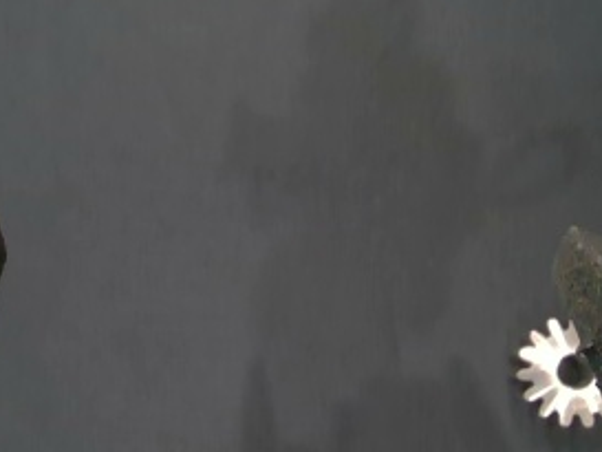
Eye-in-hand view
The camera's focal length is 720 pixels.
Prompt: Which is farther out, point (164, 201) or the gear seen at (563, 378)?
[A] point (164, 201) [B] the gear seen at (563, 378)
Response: A

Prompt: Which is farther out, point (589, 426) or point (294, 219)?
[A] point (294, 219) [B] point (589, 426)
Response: A

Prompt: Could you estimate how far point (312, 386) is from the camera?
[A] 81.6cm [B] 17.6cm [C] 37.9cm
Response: C

